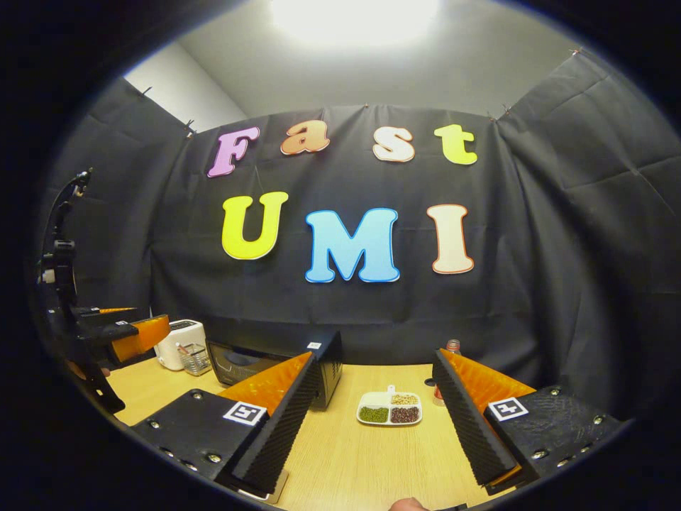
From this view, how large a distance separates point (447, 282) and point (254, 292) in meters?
0.704

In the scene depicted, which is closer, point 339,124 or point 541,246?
point 541,246

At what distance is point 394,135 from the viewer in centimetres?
84.3

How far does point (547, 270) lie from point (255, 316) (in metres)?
1.072

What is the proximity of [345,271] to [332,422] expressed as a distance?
0.532 meters

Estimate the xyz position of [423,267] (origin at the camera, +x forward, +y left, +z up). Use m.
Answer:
(0.731, -0.278, -0.045)

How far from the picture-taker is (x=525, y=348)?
548mm

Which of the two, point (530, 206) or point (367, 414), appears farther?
point (530, 206)

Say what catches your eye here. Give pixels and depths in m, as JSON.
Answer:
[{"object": "food tray", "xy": [389, 409], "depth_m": 0.387}]

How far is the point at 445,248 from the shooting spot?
727mm

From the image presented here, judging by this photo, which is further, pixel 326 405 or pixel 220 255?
pixel 220 255

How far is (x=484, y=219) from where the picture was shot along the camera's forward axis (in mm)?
714

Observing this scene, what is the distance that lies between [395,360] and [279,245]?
0.627m

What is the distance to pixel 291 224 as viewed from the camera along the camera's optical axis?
835 millimetres

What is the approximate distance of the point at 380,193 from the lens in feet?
2.622

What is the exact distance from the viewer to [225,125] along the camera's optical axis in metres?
0.980

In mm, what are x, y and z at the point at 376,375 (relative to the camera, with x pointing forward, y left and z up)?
(593, -96, -408)

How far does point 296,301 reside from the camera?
787 mm
